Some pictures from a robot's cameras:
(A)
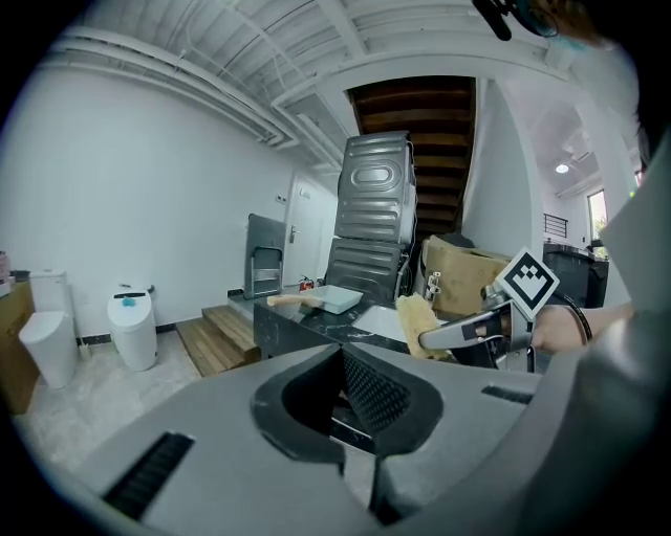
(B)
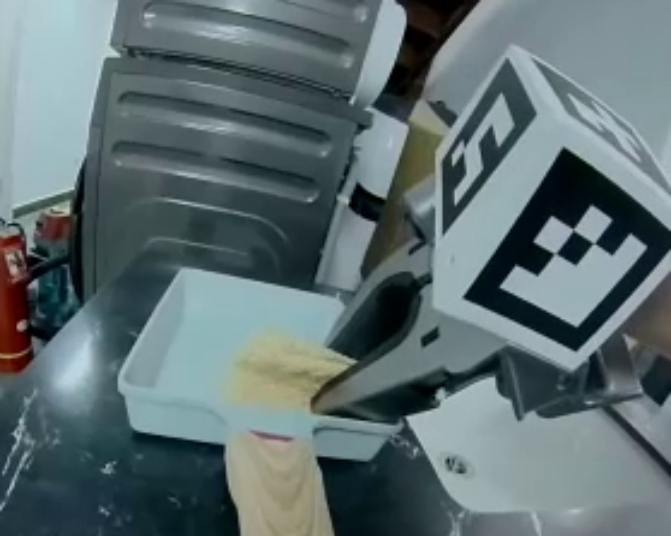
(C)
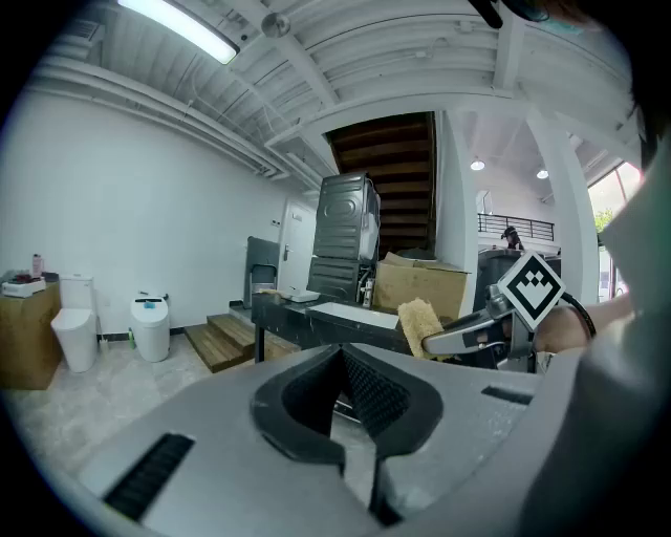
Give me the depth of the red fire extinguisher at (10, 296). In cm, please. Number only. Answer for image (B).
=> 79.6
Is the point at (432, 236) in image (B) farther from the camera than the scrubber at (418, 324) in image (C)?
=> nope
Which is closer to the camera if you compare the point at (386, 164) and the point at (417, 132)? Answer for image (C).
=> point at (417, 132)
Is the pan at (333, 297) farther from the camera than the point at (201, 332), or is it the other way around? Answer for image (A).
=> point at (201, 332)
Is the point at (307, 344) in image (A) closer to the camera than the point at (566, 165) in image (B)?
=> nope
